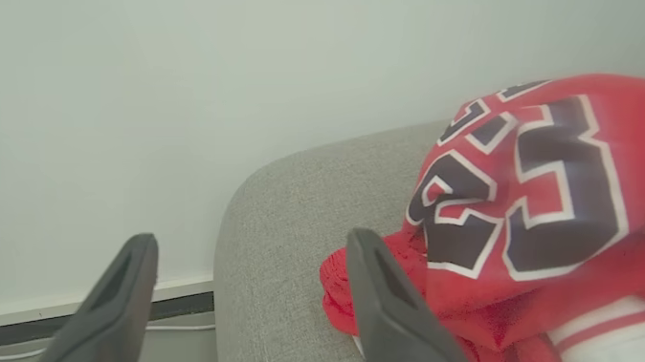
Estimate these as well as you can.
[request] What's the camera's distance to the sofa located at [284, 356]? Round it. Use a full sentence.
[reply] Relative to the camera, the sofa located at [284, 356] sits at a depth of 11 in.
[request] Range to the red clothing located at [591, 203]? Round it. Use a full sentence.
[reply] The z-distance from the camera to the red clothing located at [591, 203] is 6 in.
[request] What is the depth value of point [493, 233]? Round it. Use a full sentence.
[reply] From where the picture was taken, point [493, 233] is about 7 in away.
[request] How far is point [516, 207] from me, looking through this camera? Round it. Use a full sentence.
[reply] The distance between the camera and point [516, 207] comes out to 7 in.
[request] does point [154, 101] exceed 30 in in distance from the camera
[reply] No
[request] How far would I have to move to get from the sofa located at [284, 356] to the red clothing located at [591, 203] in a straight line? Round it. Use a full sentence.
[reply] The vector from the sofa located at [284, 356] to the red clothing located at [591, 203] has a length of 7 in.
